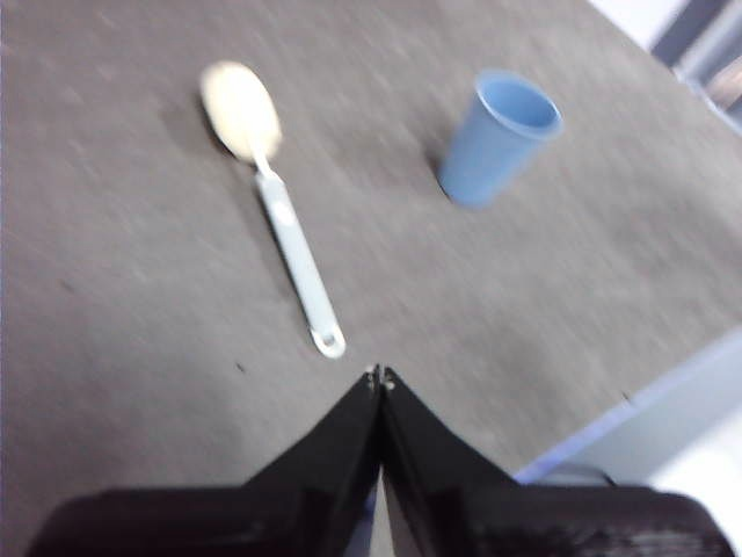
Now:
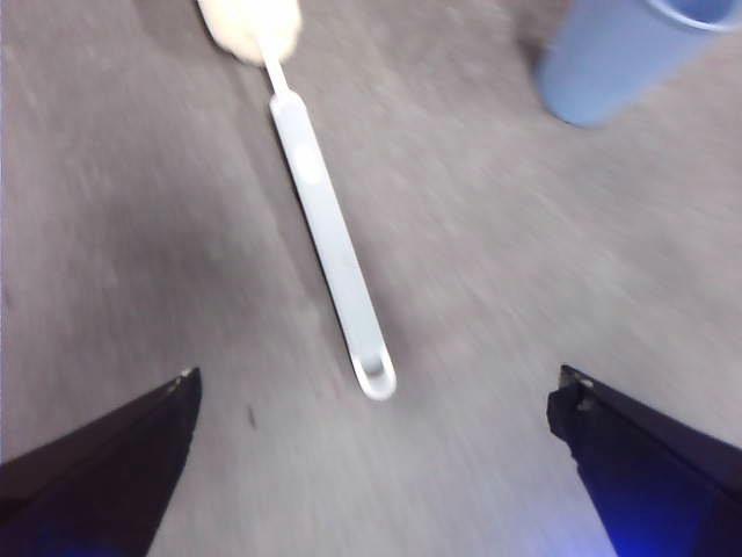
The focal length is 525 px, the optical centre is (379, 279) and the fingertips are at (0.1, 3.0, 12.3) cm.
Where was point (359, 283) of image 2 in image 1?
[319, 287]
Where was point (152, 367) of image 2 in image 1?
[169, 332]
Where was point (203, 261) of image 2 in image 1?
[207, 272]
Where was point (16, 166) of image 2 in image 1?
[77, 210]
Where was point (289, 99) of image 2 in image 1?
[271, 176]
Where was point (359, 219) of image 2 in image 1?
[318, 253]
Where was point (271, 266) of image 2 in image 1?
[255, 277]
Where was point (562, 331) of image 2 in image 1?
[462, 325]
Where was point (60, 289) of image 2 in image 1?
[106, 284]
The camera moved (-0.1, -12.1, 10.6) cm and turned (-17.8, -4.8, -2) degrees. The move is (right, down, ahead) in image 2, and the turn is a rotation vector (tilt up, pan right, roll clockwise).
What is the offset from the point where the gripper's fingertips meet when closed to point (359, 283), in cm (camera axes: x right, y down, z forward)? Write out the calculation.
Match in image 1: (319, 287)
Lens distortion: small
With the camera's turn undone = (319, 287) rotated by (17.8, 4.8, 2) degrees = (365, 118)
Shift in y = 118 - 283 = -165 px
Pixels from centre = 118 - 279 = -161 px
Depth = (focal length * move down - pixels from centre * move ahead) / shift = (525 * (-12.1) - (-161) * 10.6) / (-165) = (-6352.5 - (-1706.6)) / (-165) = -4645.9 / (-165) = 28.2 cm
Right of the camera = (x - centre x) * depth / focal length = (359 - 379) * 28.2 / 525 = -1.1 cm
Down from the camera = (y - centre y) * depth / focal length = (283 - 279) * 28.2 / 525 = 0.2 cm
Offset = (right, down, depth) - fingertips = (-1.1, 0.2, 28.2) - (0.1, 3.0, 12.3) = (-1.2, -2.8, 15.9) cm
Between the fingers? no
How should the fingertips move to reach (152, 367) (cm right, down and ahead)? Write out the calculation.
Match in image 1: (169, 332)
Lens distortion: small
With the camera's turn undone = (169, 332) rotated by (17.8, 4.8, 2) degrees = (216, 161)
Shift in y = 161 - 367 = -206 px
Pixels from centre = 161 - 279 = -118 px
Depth = (focal length * move down - pixels from centre * move ahead) / shift = (525 * (-12.1) - (-118) * 10.6) / (-206) = (-6352.5 - (-1250.8)) / (-206) = -5101.7 / (-206) = 24.8 cm
Right of the camera = (x - centre x) * depth / focal length = (152 - 379) * 24.8 / 525 = -10.7 cm
Down from the camera = (y - centre y) * depth / focal length = (367 - 279) * 24.8 / 525 = 4.2 cm
Offset = (right, down, depth) - fingertips = (-10.7, 4.2, 24.8) - (0.1, 3.0, 12.3) = (-10.8, 1.2, 12.5) cm
Between the fingers? no
